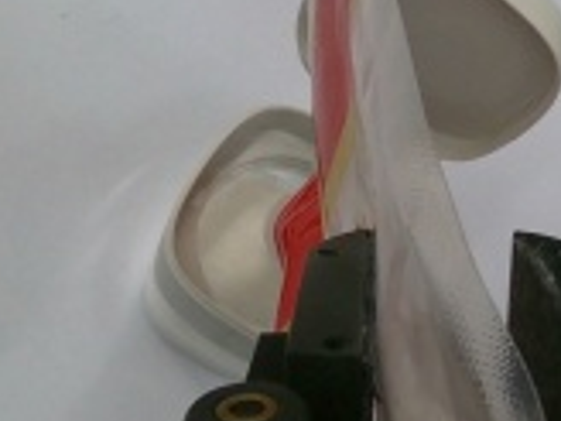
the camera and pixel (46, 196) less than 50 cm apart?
yes
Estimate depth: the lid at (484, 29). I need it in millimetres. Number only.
195
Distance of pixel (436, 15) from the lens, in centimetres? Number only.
20.1
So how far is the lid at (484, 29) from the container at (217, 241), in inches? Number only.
4.2
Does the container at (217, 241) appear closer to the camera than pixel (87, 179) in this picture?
yes
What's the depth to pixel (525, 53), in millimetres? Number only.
192
